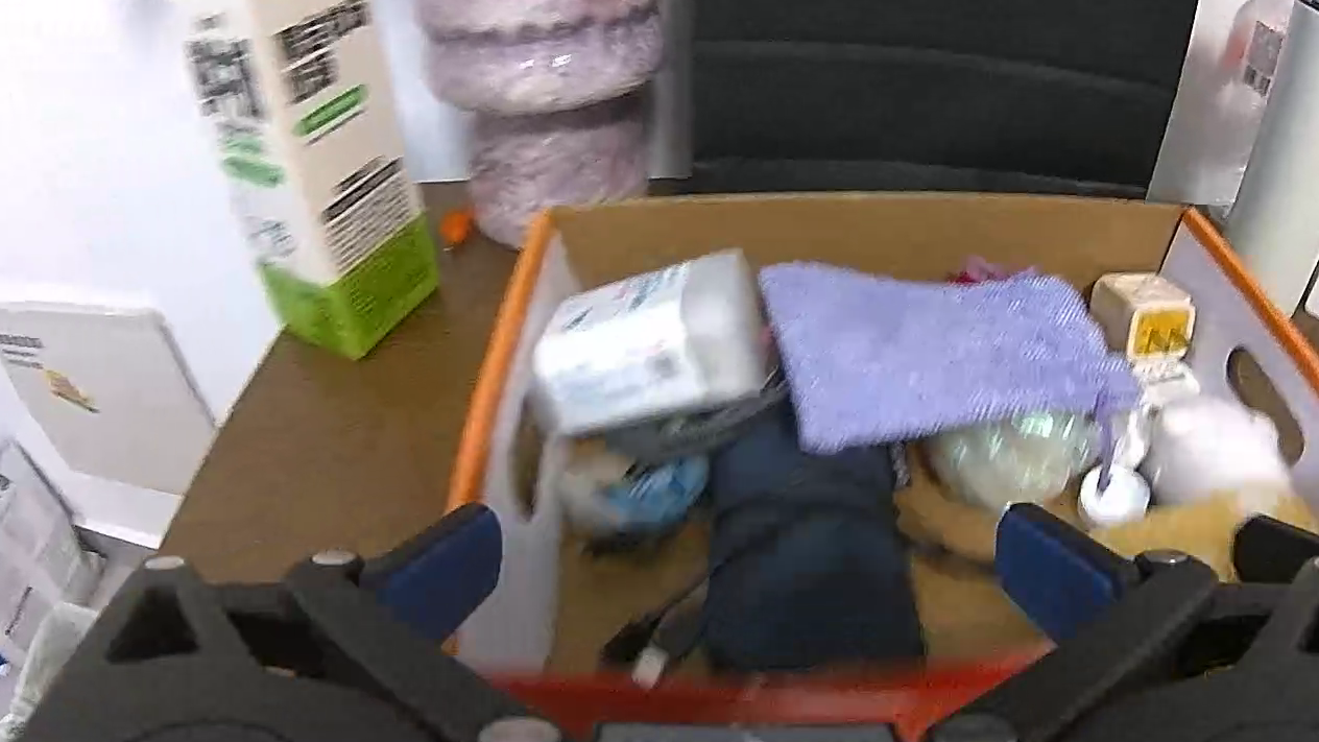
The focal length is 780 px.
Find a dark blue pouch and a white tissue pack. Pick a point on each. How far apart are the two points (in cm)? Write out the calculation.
Dark blue pouch: pixel (813, 560), depth ≈ 24.5 cm
White tissue pack: pixel (646, 341), depth ≈ 26.9 cm
Gap across the image ≈ 9.1 cm
Depth gap = 26.9 − 24.5 = 2.4 cm
Straight-line distance = √(gap across the image² + depth gap²) = √(9.1² + 2.4²) = 9.4 cm
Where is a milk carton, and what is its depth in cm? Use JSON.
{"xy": [302, 122], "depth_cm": 28.9}
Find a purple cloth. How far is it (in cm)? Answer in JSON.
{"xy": [928, 352], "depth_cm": 28.4}
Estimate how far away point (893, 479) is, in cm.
28.6
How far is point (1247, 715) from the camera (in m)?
0.053
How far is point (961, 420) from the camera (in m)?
0.257
